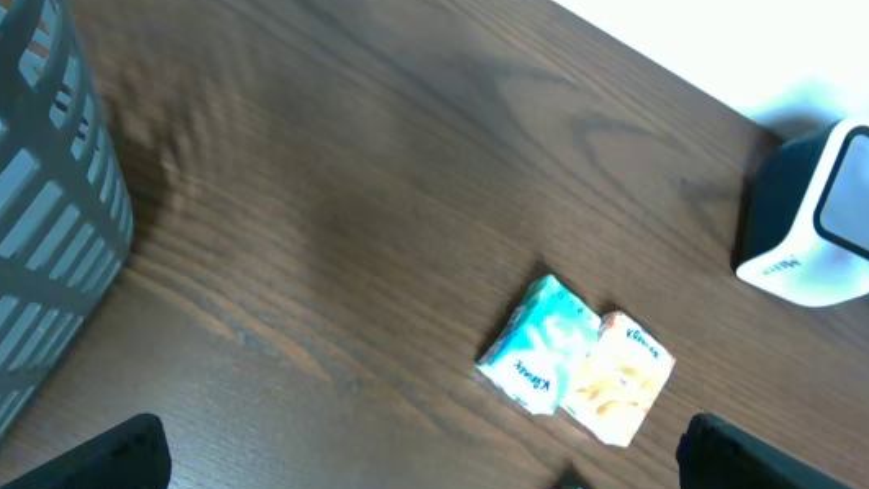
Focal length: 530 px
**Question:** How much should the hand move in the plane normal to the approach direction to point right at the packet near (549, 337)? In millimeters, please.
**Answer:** 81 to the right, 119 down

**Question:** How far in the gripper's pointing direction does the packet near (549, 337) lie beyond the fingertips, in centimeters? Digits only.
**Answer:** 20.6

